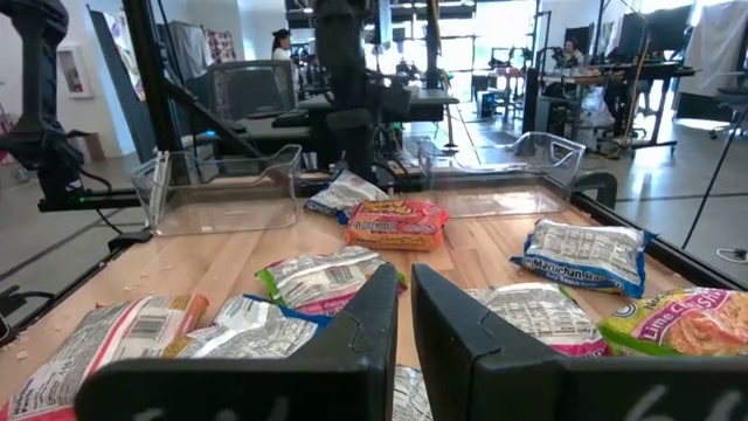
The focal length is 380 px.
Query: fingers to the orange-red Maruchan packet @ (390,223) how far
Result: 41.9 cm
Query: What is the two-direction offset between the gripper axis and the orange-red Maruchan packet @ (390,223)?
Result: right: 1.7 cm / down: 14.4 cm
